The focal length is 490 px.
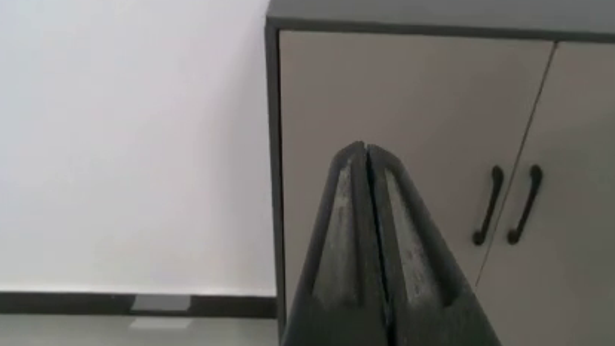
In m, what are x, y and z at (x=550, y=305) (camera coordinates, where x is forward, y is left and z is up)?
(0.535, -0.274, -0.149)

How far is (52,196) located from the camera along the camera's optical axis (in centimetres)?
72.0

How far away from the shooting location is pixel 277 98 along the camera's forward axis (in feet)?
1.244

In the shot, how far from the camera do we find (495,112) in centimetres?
38.2

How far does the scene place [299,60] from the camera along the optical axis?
1.179ft

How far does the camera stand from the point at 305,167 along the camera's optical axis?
1.355ft

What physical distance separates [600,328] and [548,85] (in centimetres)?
36.0

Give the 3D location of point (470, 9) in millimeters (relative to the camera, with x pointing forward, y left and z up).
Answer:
(374, -127, 127)

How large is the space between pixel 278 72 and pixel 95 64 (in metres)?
0.335

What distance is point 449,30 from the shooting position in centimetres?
34.8

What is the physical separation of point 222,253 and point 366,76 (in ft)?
1.692

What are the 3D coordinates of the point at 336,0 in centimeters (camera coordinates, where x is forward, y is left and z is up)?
(37.6, -2.3, 13.2)

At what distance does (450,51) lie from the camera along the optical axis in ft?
1.164

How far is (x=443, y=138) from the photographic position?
397 mm

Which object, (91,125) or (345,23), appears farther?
(91,125)

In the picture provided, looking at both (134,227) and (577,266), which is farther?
(134,227)

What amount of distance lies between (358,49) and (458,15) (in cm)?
8.2

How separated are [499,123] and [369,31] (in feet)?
0.438

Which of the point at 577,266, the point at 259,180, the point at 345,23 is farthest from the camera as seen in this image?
the point at 259,180

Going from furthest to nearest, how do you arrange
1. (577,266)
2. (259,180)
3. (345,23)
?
(259,180) → (577,266) → (345,23)

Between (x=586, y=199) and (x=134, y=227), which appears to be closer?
(x=586, y=199)

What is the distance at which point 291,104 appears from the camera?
1.243 feet

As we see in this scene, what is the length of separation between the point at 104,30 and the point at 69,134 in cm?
16.1
